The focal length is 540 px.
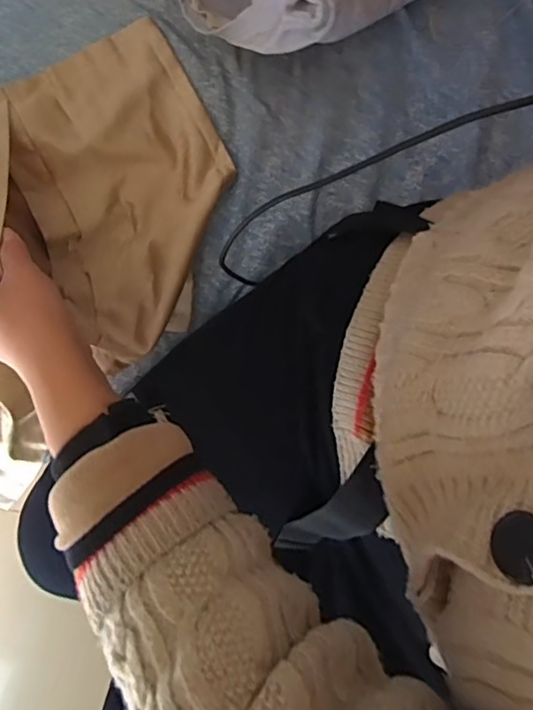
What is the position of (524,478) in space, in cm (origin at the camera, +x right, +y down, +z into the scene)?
(10.2, 4.3, 26.5)

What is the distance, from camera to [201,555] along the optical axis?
298 millimetres

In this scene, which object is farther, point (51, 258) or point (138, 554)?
point (51, 258)

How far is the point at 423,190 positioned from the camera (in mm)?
597

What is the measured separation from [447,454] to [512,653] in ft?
0.241

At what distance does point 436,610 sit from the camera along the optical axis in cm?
32.0

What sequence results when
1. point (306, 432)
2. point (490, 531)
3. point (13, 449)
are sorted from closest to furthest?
1. point (490, 531)
2. point (306, 432)
3. point (13, 449)

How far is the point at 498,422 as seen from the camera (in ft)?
0.879

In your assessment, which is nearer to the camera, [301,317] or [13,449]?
[301,317]

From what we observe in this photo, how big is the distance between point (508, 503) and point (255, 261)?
365mm

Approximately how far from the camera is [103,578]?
29.2cm

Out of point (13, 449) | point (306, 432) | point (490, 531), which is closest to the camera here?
point (490, 531)

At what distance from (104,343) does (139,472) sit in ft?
0.587

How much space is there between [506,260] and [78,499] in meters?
0.243

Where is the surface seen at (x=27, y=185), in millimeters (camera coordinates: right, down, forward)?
(-259, -180, 525)

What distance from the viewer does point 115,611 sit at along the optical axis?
290 millimetres

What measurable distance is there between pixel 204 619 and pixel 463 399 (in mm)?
153

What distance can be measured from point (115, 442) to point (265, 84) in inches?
17.28

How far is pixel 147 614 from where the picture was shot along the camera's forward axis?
284 mm

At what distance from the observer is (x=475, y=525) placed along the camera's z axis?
27.2 cm

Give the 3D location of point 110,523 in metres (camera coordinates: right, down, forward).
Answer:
(-0.083, 0.080, 0.298)

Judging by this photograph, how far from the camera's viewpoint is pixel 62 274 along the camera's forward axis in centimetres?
53.7

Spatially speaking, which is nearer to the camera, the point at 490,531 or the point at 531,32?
the point at 490,531
